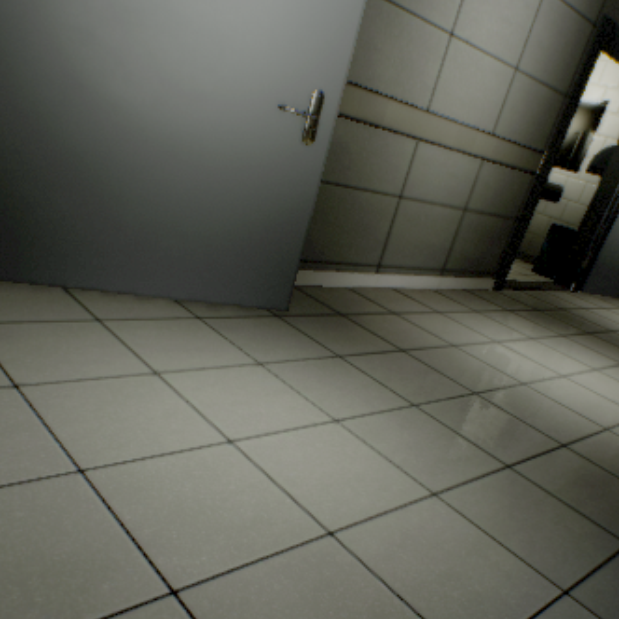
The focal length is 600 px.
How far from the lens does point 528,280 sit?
6.74m

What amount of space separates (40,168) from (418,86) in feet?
8.01

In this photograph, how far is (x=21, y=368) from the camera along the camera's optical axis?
2036mm

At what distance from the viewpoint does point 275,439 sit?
202 centimetres

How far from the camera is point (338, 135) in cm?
377

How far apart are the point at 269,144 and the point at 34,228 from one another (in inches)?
43.2

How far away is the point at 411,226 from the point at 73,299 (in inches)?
102

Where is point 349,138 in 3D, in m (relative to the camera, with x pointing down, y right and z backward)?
(-0.97, 0.24, -3.84)

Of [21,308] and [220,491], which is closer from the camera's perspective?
[220,491]

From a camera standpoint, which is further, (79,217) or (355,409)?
(79,217)

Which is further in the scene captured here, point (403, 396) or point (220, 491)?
point (403, 396)

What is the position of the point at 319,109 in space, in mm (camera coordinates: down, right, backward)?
(-877, 49, -2963)

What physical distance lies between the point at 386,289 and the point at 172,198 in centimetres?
211

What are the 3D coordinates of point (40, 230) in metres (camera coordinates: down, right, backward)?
(-0.31, -1.14, -2.64)

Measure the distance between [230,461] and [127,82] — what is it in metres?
1.63

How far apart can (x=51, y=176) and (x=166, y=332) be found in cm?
77

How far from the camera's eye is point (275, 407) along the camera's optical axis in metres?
2.24

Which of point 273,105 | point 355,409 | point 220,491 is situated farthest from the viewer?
point 273,105

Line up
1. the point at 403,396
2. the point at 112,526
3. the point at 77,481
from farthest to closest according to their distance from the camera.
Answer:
the point at 403,396 > the point at 77,481 > the point at 112,526

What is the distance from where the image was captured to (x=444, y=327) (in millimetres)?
3981

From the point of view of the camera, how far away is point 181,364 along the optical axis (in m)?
2.39

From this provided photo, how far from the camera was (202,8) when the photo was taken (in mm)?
2632

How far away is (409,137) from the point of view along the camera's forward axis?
13.5 ft
